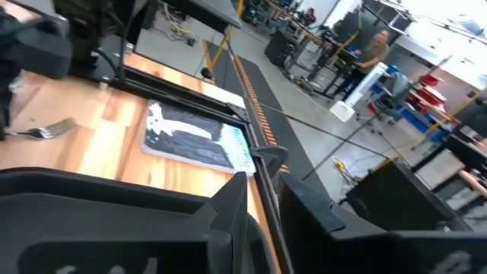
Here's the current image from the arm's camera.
Question: how far is the fork seen at (41,133) in front of gripper along the direction its pointing
In centimeters, please.
Answer: 21.5 cm

Question: In which lateral direction, left or right, does the fork seen at (41,133) sit relative to the gripper?
Answer: Left

